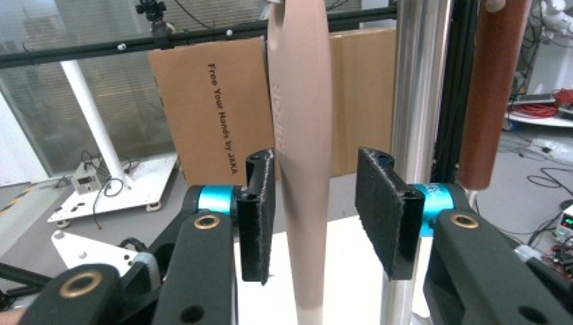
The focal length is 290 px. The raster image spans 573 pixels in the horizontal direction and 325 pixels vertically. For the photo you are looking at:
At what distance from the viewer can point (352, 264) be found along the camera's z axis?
48.8cm

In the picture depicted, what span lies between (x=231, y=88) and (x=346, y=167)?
0.93 m

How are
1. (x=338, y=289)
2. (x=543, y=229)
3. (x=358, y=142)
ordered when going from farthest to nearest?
1. (x=358, y=142)
2. (x=543, y=229)
3. (x=338, y=289)

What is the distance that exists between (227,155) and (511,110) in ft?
7.44

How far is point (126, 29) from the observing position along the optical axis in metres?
2.21

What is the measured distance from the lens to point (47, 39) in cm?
215.0

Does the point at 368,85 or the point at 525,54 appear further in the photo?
the point at 525,54

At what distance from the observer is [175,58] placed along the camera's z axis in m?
1.61

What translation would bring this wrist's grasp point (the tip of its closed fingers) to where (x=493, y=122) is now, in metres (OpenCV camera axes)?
(0.112, -0.029, 0.057)

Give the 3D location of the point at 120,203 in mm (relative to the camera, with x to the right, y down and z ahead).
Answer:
(-1056, 269, 1862)

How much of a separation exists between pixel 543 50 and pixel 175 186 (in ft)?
9.78

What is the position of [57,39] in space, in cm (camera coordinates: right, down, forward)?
(-170.1, -90.0, 216.1)

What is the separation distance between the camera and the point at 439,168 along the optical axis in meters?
1.36

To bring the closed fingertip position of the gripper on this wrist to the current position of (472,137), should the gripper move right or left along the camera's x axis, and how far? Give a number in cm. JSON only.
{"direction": "right", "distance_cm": 10.5}

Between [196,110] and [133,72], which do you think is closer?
[196,110]

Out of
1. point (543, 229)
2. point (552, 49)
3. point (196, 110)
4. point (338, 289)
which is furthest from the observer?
point (552, 49)

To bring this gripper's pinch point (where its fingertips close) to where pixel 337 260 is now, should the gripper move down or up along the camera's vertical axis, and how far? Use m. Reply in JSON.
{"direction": "down", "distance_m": 0.162}

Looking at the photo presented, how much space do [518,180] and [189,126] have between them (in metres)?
2.02

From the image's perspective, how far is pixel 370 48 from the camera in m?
1.73

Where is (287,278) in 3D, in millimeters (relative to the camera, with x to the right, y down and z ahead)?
(1, 190, 479)

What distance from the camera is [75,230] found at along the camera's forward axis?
1782mm

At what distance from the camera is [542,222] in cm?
143.5

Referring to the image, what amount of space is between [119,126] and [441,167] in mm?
2446

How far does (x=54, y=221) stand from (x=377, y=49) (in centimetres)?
221.4

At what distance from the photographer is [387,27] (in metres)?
1.80

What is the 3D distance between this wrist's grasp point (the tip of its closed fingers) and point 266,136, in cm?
181.9
